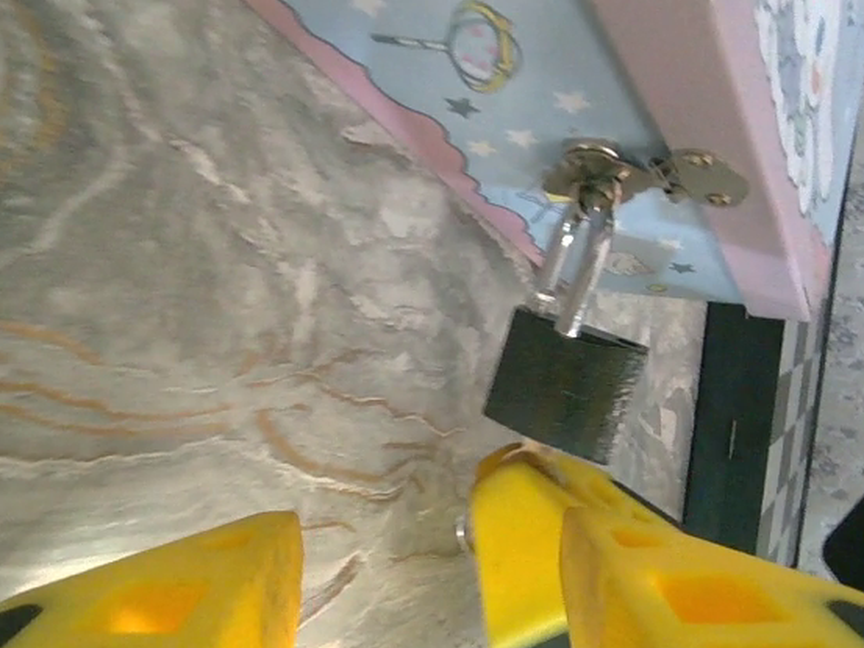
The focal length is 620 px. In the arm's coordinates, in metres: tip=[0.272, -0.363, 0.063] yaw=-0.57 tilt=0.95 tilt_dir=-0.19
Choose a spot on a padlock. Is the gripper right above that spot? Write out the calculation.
Padlock: pixel (566, 378)
Where the gripper would land: (249, 472)
Gap right in the picture ~ 0.058 m
Gap up in the picture ~ 0.013 m
Picture right, in the arm's axes = (cos(yaw), sin(yaw)) = (cos(-0.57), sin(-0.57)) = (0.842, -0.540)
Picture up, in the arm's axes = (-sin(yaw), cos(yaw)) = (0.540, 0.842)
Move = gap right * picture right + gap up * picture up = 0.058 * (0.842, -0.540) + 0.013 * (0.540, 0.842) = (0.056, -0.020) m
New position = tip + move = (0.272, -0.363) + (0.056, -0.020) = (0.328, -0.383) m
Length of the move = sqrt(0.056**2 + (-0.020)**2) = 0.059 m
Lined up (within 0.02 m)? 0.059 >= 0.02, so no
